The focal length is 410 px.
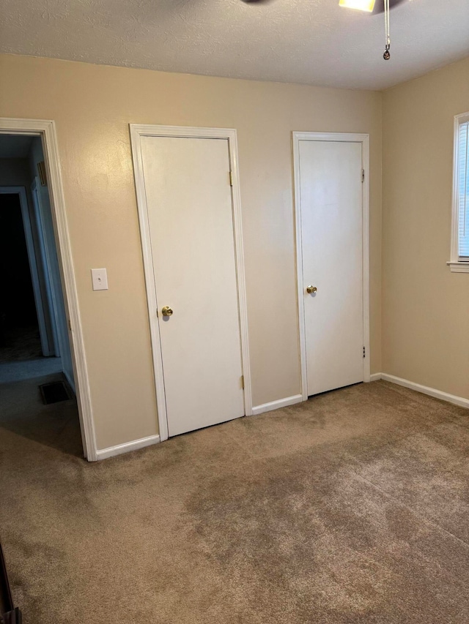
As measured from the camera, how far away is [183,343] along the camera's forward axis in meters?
2.90

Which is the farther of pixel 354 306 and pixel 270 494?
pixel 354 306

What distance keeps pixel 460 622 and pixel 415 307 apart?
236 centimetres

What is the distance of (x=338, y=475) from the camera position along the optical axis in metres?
2.35

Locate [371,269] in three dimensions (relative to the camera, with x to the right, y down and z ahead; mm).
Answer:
(1195, -372, 3617)

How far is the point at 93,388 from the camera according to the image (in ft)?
8.71

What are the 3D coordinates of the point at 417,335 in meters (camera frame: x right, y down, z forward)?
(1.51, 0.19, 3.42)

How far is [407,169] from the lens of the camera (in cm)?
329

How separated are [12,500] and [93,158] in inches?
79.8

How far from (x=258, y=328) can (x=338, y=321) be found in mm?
789

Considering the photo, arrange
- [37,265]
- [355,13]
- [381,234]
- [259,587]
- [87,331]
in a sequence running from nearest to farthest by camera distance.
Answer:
[259,587], [355,13], [87,331], [381,234], [37,265]

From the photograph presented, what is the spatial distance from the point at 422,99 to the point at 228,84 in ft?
4.83

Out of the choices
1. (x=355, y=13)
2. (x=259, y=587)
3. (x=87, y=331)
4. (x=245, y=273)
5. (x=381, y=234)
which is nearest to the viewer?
(x=259, y=587)

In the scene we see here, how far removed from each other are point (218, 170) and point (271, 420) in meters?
1.86

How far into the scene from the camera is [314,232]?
330 centimetres

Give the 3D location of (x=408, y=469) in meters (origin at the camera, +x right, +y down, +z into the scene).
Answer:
(1.00, 0.90, 2.37)

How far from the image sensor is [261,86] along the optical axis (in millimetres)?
2924

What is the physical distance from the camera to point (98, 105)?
2463mm

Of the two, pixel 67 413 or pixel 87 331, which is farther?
pixel 67 413

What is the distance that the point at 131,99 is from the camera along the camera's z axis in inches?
100

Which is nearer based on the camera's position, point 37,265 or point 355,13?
point 355,13

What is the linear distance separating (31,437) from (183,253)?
1.81 m

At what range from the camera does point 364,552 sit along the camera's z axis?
1780mm
